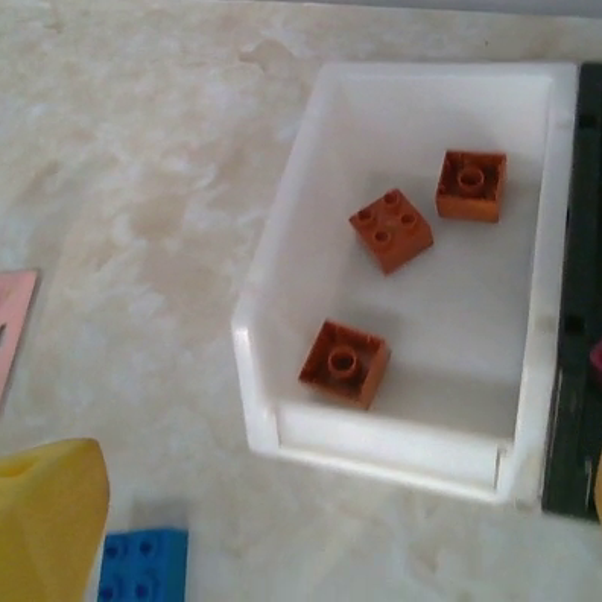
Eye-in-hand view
The white bin located at (496,294) never gets reached by a sideways scan starting at the image centre if the scan goes which way, left or right?
A. left
B. right
A

To centre the white bin located at (496,294) in a zoomed-in view, which direction should the image itself be dragged, left or right?
A. right
B. left
B

